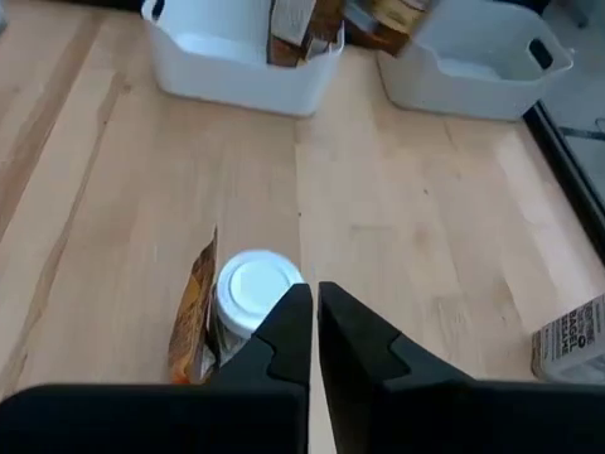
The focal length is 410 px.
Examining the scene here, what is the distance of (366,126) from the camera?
0.466 m

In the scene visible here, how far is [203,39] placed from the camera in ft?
1.631

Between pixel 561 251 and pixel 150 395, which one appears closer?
pixel 150 395

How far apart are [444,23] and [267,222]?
393 mm

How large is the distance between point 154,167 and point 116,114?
81mm

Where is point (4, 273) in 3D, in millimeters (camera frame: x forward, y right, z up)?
(279, -217, -33)

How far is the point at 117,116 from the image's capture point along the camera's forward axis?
1.296 feet

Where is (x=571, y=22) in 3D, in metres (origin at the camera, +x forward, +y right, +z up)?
(3.081, 1.937, 1.481)

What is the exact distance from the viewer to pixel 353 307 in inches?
3.49

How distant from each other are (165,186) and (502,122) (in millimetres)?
418

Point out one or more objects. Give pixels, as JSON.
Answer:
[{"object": "white-lidded glass jar", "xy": [255, 289]}]

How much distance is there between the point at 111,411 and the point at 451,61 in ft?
2.122

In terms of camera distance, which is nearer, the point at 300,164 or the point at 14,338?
the point at 14,338

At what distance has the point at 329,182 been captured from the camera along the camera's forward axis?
15.86 inches

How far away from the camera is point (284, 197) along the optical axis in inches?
14.94

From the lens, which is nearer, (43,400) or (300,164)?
(43,400)

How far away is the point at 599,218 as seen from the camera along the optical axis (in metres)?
0.426

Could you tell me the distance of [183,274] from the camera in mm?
311
